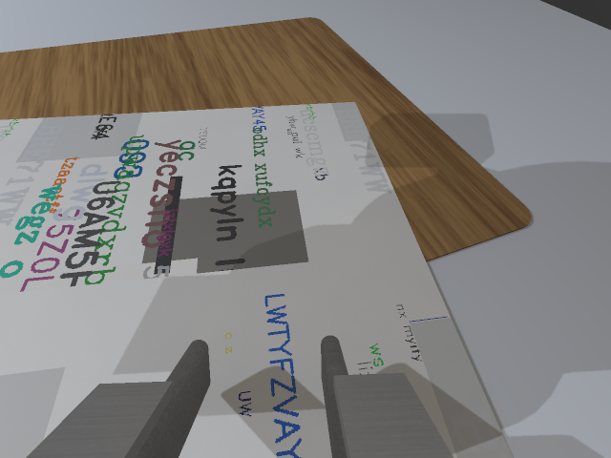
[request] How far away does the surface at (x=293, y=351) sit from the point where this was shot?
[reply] Roughly 11.0 cm.
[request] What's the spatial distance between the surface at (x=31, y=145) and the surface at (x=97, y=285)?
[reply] Roughly 10.6 cm.
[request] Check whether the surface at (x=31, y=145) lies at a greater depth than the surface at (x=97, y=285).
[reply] Yes.
